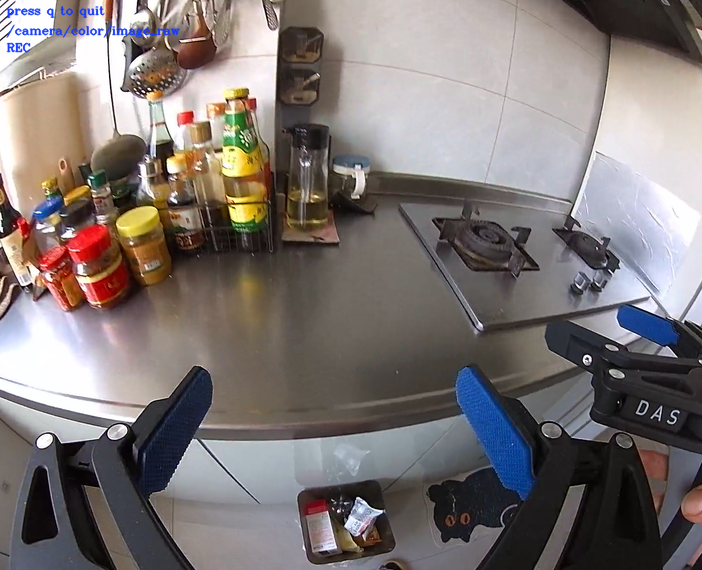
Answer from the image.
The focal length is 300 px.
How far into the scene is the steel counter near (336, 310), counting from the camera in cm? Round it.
~41 cm
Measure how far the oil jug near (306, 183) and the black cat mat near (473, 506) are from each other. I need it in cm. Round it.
~117 cm
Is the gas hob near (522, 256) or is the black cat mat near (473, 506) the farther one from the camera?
The black cat mat
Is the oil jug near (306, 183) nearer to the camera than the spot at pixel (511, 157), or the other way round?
The oil jug near (306, 183)
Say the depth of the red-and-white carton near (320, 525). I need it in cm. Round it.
~54 cm
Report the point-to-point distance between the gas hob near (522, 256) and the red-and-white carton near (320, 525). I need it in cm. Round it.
~72 cm
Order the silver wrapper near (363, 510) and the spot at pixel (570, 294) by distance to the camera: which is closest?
The spot at pixel (570, 294)
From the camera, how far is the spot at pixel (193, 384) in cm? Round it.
~9 cm
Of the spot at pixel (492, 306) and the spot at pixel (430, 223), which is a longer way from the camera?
The spot at pixel (430, 223)
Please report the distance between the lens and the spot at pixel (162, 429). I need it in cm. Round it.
~7 cm
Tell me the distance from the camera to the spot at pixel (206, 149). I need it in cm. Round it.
~39 cm
